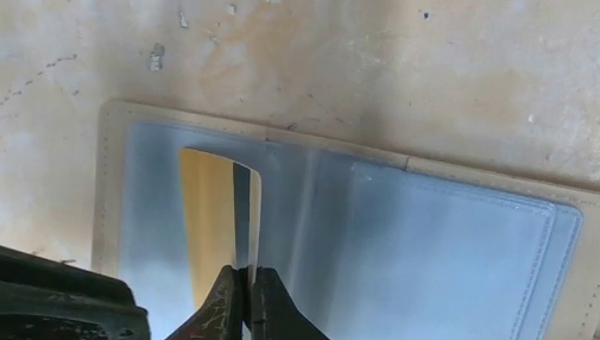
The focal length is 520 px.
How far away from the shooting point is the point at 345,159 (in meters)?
0.156

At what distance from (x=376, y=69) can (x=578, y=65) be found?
50mm

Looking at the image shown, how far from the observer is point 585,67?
0.134 metres

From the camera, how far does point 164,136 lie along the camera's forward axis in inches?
6.73

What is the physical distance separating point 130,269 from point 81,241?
0.074 feet

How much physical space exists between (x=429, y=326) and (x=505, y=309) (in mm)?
23

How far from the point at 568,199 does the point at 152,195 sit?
0.129 metres

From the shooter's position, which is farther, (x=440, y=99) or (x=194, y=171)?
(x=194, y=171)

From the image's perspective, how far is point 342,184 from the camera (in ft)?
0.519

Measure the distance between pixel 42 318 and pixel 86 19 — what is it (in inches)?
3.98

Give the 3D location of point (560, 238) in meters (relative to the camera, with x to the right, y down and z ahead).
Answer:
(0.072, 0.019, 0.145)

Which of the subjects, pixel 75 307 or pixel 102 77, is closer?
pixel 75 307

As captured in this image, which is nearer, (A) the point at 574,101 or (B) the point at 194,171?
(A) the point at 574,101

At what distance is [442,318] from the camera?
6.28 inches

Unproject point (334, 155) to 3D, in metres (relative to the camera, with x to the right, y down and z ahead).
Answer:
(0.010, -0.004, 0.157)

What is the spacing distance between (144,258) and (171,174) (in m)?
0.036

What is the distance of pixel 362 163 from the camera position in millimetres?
155

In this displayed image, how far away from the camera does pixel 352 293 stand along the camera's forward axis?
166mm

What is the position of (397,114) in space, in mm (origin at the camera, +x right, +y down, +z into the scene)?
(27, -15, 149)

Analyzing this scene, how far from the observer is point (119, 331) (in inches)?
5.23

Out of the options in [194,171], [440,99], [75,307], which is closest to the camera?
[75,307]

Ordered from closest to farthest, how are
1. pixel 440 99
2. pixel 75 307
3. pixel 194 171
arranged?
pixel 75 307 < pixel 440 99 < pixel 194 171

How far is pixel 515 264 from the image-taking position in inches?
5.90
